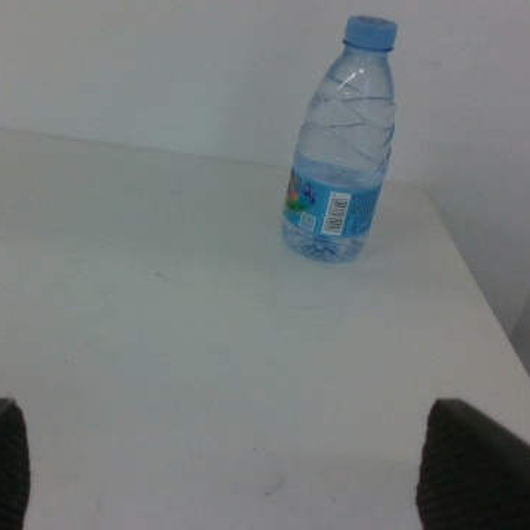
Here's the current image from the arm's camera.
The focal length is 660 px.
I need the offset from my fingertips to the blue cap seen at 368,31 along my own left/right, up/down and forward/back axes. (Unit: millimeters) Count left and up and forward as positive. (-102, 62, 346)
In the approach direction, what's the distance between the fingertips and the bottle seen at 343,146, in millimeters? 346
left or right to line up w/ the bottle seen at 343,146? right
